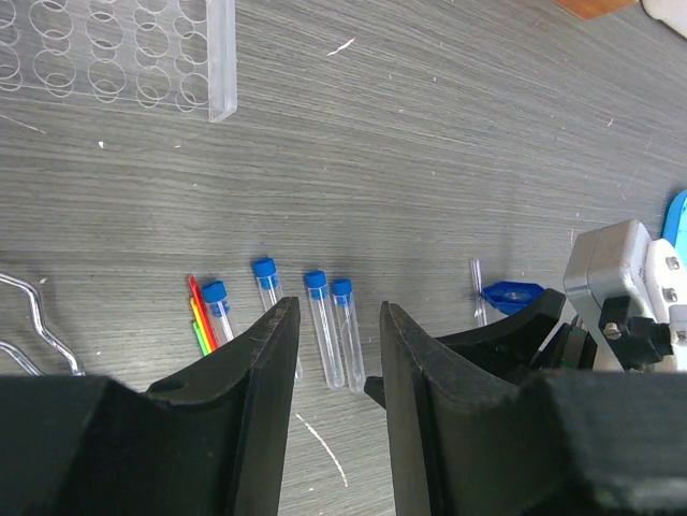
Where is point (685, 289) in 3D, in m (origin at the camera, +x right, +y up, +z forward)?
(0.126, -0.011, 0.153)

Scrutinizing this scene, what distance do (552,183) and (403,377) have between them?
15.04 inches

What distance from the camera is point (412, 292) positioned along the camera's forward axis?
1.076 ft

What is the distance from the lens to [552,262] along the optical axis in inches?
16.60

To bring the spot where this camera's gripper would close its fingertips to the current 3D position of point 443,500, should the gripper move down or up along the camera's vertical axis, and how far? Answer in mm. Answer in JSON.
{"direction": "down", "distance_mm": 23}

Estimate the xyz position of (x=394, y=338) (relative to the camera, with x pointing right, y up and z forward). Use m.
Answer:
(0.013, -0.020, 0.108)

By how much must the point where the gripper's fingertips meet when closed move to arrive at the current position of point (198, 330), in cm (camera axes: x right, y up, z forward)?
(-8.1, -2.4, 9.1)

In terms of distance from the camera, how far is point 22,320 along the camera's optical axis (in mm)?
199

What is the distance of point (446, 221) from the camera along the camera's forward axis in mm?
339

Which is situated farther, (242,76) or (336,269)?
(336,269)

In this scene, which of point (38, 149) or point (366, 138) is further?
point (366, 138)

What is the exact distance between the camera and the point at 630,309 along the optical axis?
0.141 metres

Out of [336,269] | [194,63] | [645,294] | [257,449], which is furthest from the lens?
[336,269]

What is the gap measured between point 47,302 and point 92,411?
0.694 feet

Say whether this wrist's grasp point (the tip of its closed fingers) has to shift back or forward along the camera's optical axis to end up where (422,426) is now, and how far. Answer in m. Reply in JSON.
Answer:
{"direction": "back", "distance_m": 0.076}

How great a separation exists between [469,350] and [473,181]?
0.538ft

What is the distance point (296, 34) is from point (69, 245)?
178 millimetres

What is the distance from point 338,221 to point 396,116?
0.090 meters

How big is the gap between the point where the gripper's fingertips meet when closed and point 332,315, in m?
0.144

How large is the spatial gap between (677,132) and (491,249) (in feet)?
1.239

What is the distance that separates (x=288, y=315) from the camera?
12.6cm

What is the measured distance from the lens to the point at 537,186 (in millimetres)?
397

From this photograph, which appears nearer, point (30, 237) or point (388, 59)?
point (30, 237)

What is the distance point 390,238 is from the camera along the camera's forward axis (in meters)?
0.311

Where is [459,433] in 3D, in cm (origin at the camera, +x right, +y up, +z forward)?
(1.5, -2.2, 5.4)

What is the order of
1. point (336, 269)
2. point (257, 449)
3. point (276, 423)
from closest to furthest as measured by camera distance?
point (257, 449) → point (276, 423) → point (336, 269)

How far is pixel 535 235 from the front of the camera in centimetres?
40.3
